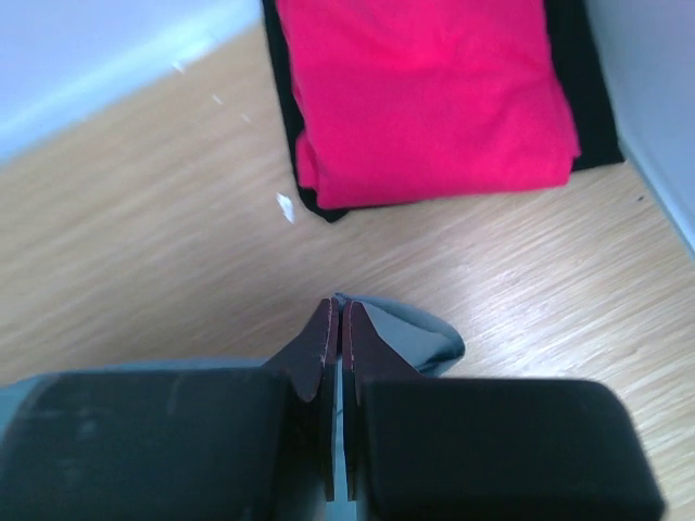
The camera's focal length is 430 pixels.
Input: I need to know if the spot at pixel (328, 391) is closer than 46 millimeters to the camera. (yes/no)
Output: No.
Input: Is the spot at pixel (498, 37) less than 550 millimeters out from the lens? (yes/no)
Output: Yes.
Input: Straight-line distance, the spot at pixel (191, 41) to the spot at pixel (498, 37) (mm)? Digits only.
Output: 308
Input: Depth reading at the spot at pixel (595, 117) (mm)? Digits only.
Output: 377
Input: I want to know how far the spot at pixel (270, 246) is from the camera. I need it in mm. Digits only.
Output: 410
